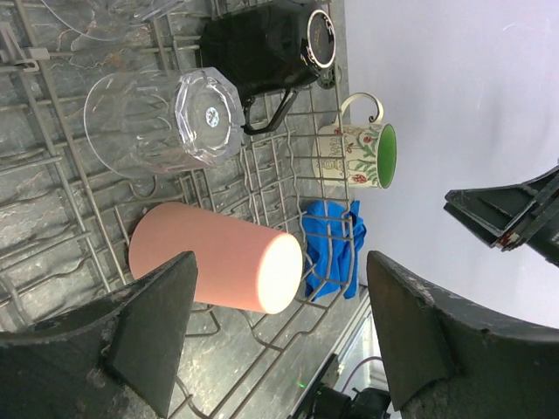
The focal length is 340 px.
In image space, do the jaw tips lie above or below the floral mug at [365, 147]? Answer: Below
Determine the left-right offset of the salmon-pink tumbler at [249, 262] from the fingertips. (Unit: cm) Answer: Left by 2.2cm
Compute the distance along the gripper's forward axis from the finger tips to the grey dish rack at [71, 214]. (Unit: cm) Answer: 7.8cm
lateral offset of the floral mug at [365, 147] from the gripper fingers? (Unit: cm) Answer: Right by 12.5cm
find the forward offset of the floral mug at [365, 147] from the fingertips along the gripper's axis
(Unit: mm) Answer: 313mm
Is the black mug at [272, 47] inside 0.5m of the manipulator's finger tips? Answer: Yes
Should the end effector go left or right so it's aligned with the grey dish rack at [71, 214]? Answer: Left
